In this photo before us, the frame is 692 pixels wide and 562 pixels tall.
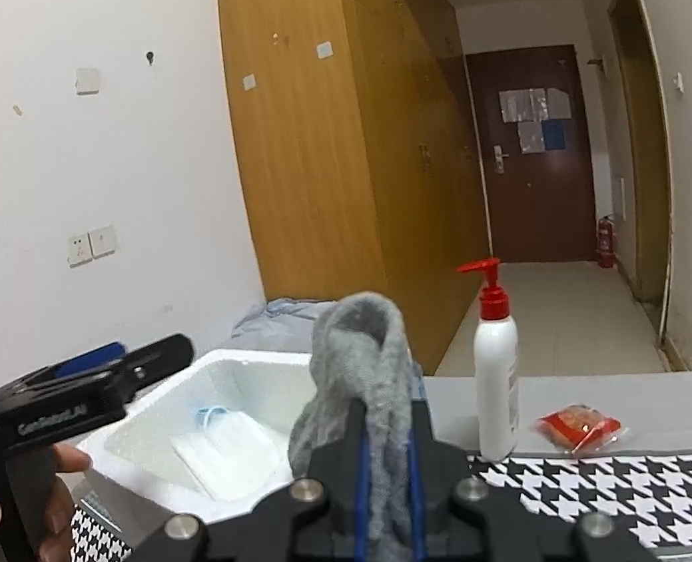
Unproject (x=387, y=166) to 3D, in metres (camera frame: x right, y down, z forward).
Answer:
(0.160, -0.453, 1.567)

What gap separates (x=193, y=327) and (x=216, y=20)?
4.286 feet

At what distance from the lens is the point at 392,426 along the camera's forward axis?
0.328ft

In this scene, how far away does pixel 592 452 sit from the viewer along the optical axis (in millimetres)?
325

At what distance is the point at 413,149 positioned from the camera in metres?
1.84

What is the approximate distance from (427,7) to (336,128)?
166.8 cm

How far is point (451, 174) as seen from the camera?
2500 millimetres

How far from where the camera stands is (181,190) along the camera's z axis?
54.42 inches

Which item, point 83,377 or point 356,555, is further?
point 83,377

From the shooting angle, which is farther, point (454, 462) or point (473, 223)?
point (473, 223)

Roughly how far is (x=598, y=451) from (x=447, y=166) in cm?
231.5

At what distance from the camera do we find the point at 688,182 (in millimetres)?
1216

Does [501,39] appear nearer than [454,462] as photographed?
No

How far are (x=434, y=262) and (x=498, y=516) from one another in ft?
6.76

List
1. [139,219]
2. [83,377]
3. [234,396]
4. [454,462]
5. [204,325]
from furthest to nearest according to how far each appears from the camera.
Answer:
1. [204,325]
2. [139,219]
3. [234,396]
4. [83,377]
5. [454,462]

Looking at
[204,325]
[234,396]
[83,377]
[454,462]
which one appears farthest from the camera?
[204,325]

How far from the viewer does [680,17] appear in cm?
88.3

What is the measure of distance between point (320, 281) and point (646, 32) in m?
1.97

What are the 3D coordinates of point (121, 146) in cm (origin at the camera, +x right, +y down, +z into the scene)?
(-74.4, -44.5, 114.5)

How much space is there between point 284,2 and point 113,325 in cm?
133.1

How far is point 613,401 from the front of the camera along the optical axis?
38.8cm

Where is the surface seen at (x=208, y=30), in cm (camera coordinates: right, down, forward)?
(-61.1, -106.6, 143.5)

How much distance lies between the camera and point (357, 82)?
4.404ft
